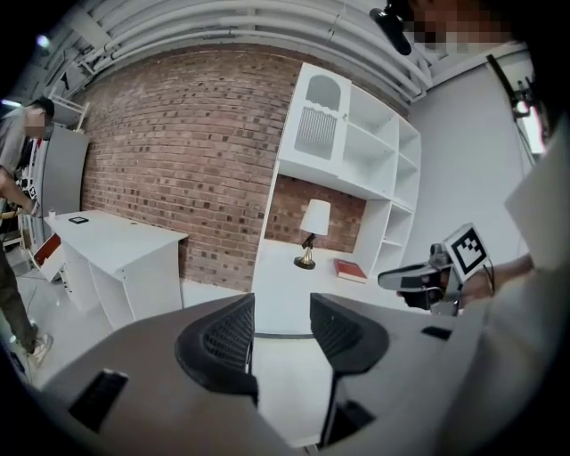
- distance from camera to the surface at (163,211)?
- 790 mm
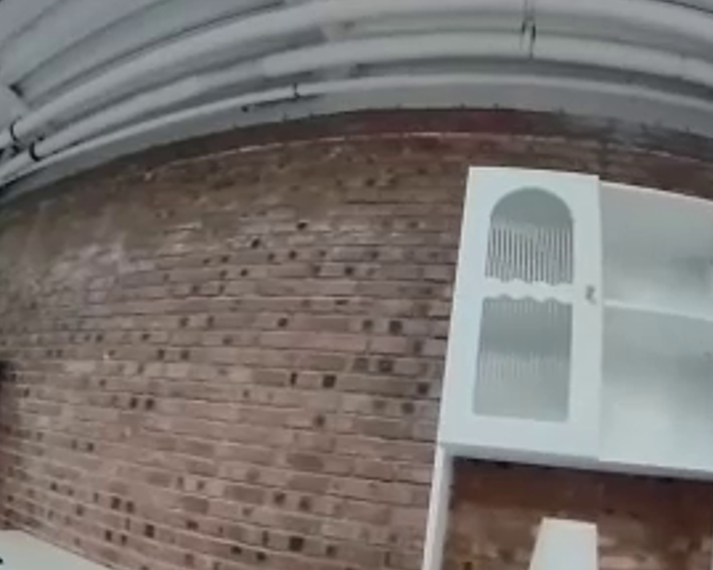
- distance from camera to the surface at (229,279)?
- 1448 mm
